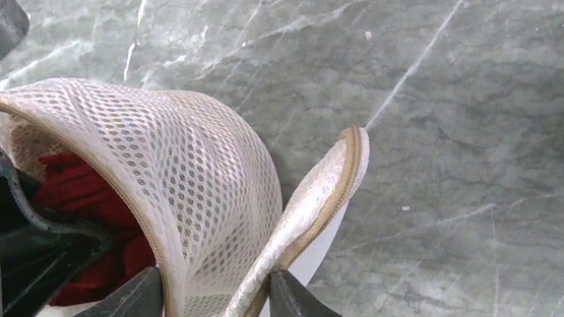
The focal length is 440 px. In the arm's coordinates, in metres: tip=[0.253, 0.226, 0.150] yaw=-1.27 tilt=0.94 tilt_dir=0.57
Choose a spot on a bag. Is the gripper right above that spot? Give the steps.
Bag: at (170, 146)
Going straight down, the gripper lands at: (301, 258)
Error right in the picture ~ -0.032 m
Error up in the picture ~ 0.052 m
Picture right, in the arm's axes = (cos(yaw), sin(yaw)) = (cos(-1.27), sin(-1.27)) = (0.296, -0.955)
Picture up, in the arm's axes = (-sin(yaw), cos(yaw)) = (0.955, 0.296)
Move = error right * picture right + error up * picture up = -0.032 * (0.296, -0.955) + 0.052 * (0.955, 0.296) = (0.040, 0.046) m
Goal = tip + move = (0.253, 0.226) + (0.040, 0.046) = (0.293, 0.272) m
Length of the move = sqrt(0.040**2 + 0.046**2) = 0.061 m
Lined up (within 0.02 m)? 0.061 >= 0.02, so no
